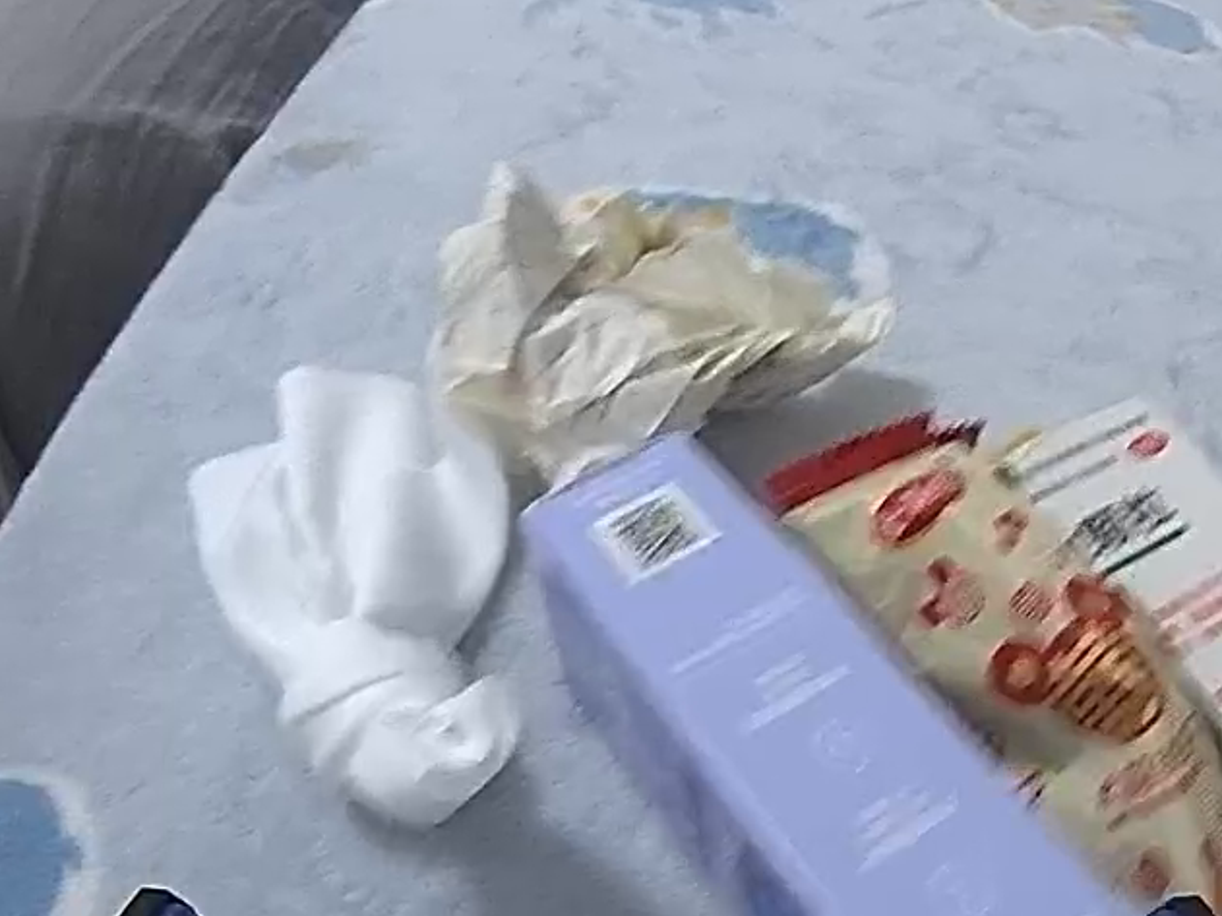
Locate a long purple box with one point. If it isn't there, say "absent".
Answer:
(843,829)
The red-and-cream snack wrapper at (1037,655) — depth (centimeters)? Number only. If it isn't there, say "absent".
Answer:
18.4
